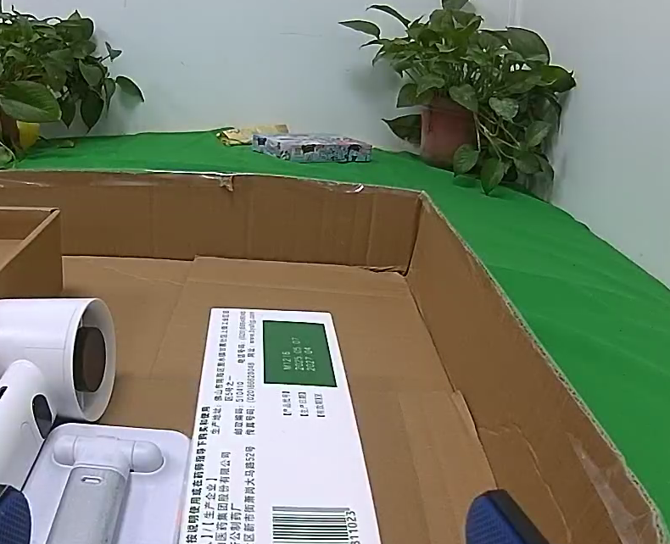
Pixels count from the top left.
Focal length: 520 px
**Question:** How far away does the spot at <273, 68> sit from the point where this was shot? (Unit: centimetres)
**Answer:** 111.8cm

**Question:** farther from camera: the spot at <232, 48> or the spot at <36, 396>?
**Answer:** the spot at <232, 48>

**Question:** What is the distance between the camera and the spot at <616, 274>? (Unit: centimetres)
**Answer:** 59.6cm

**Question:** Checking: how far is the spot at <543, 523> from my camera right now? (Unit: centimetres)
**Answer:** 17.5cm

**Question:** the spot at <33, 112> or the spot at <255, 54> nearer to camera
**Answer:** the spot at <33, 112>

